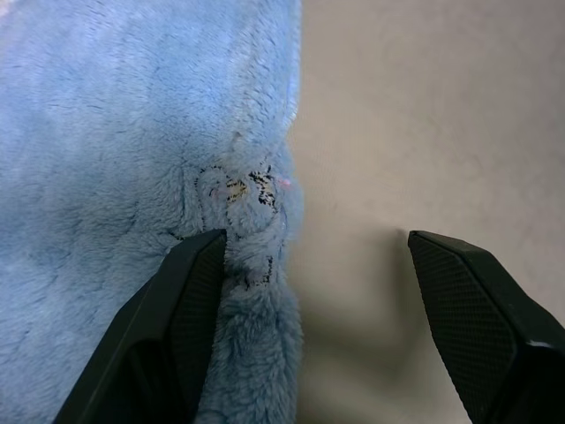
Q: depth from camera for the spot at (256, 161)
(1) 11 cm
(2) 2 cm
(3) 1 cm
(4) 5 cm
A: (1) 11 cm
Q: The spot at (459, 255) and the spot at (365, 218): which one is nearer to the camera?
(1) the spot at (459, 255)
(2) the spot at (365, 218)
A: (1) the spot at (459, 255)
Q: Checking: how far is the spot at (342, 311) from my camera right now?
(1) 6 cm
(2) 4 cm
(3) 10 cm
A: (3) 10 cm
Q: Please determine how far apart the spot at (342, 311) and the spot at (459, 255) are.
(1) 4 cm
(2) 6 cm
(3) 11 cm
(4) 2 cm
A: (1) 4 cm
Q: More than 5 cm between the camera and the spot at (85, 329)?
(1) Yes
(2) No
A: (1) Yes
Q: Which is the more distant of the spot at (247, 306) and the spot at (217, 143)?
(1) the spot at (217, 143)
(2) the spot at (247, 306)
A: (1) the spot at (217, 143)
